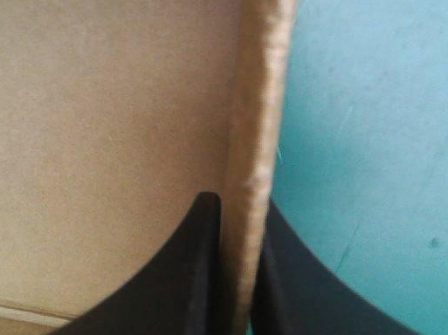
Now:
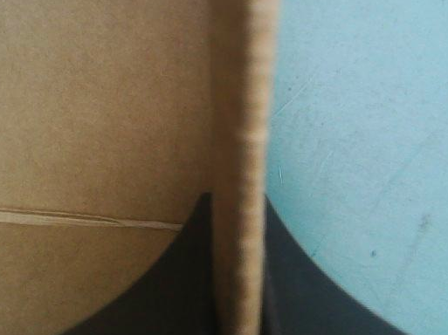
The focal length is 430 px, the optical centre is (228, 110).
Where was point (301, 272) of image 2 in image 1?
on the gripper
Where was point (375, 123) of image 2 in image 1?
[415, 54]
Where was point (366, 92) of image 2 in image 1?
[394, 8]
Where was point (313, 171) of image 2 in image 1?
[330, 142]
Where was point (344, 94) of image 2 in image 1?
[360, 19]
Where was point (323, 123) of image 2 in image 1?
[334, 69]
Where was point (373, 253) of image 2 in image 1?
[434, 242]
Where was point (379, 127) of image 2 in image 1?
[421, 59]
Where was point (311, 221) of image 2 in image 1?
[337, 211]
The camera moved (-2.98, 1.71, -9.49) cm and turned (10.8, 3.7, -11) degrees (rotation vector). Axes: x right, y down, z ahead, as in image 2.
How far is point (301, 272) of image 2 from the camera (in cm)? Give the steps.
Same point in image 1: it moves with the camera, so can't triangulate
Estimated depth ≈ 8.0 cm
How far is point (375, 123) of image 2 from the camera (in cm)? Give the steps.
Same point in image 1: (415, 54)
Lens distortion: small
With the camera's turn undone = (415, 54) rotated by (-10.8, -3.7, 11) degrees = (382, 168)
Parallax in y = 168 − 123 = 45 px
Pixels from centre = 168 − 110 = 58 px
Depth = (focal length × move down − pixels from centre × move ahead) ÷ parallax = (430 × 1.71 − 58 × (-9.49)) ÷ 45 = (735.3 − (-550.42)) ÷ 45 = 1285.72 ÷ 45 = 28.6 cm
